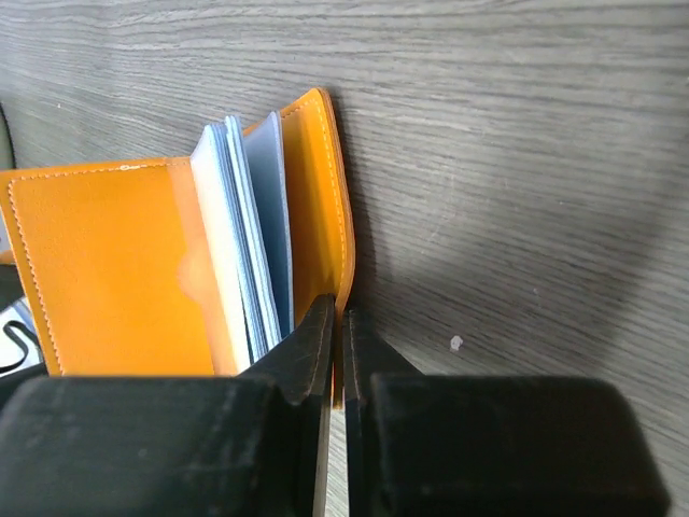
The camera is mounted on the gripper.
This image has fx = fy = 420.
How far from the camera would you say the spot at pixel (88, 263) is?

about 15.6 centimeters

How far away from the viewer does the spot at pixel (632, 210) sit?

about 9.0 centimeters

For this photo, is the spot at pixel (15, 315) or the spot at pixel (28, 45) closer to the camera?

the spot at pixel (28, 45)

